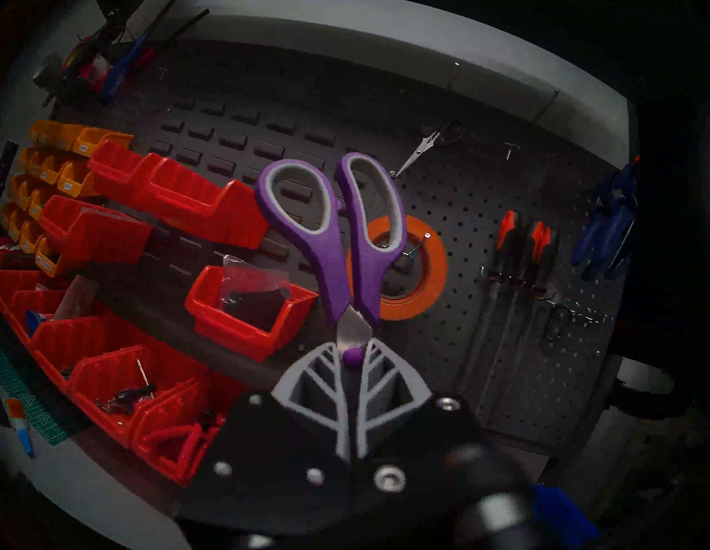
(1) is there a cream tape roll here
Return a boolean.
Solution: false
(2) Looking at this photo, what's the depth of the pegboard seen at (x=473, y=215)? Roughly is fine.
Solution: approx. 41 centimetres
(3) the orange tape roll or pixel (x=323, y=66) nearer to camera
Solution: the orange tape roll
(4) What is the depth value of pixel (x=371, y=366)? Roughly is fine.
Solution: approx. 10 centimetres
